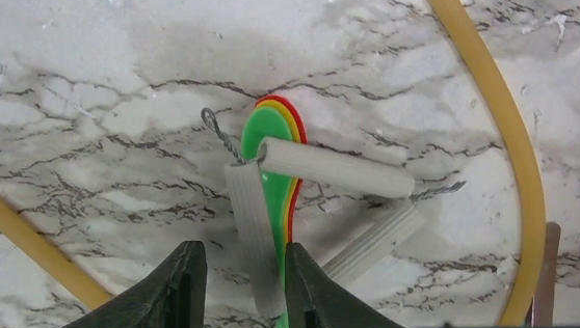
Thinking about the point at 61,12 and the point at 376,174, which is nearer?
the point at 61,12

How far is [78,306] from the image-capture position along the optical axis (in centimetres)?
15.9

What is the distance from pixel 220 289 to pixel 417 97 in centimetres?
9.8

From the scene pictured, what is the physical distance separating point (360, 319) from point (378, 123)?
0.089 metres

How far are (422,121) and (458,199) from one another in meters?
0.034

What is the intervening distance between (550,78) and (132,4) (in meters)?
0.141

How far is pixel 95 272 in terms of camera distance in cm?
15.6

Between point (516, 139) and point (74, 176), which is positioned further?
point (516, 139)

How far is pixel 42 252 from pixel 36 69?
0.062 metres

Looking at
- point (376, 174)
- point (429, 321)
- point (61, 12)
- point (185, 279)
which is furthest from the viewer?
point (429, 321)

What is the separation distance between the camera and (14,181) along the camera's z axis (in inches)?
5.61

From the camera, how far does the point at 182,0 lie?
13.7cm

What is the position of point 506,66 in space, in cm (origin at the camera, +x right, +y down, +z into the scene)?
(7.3, -3.2, 15.9)

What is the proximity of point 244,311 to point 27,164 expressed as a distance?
9.3cm

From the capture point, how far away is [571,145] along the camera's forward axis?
17.2cm

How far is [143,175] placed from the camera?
149mm

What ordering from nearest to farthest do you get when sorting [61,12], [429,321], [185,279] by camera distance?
[185,279] → [61,12] → [429,321]

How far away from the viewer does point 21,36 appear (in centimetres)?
13.2

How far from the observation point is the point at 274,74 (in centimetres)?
14.7

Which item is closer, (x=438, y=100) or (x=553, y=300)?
(x=438, y=100)

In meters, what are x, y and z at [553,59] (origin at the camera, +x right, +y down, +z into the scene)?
(0.089, -0.035, 0.161)

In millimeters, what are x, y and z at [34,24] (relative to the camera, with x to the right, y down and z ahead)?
(-76, -42, 131)

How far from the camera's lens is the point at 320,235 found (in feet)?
0.544
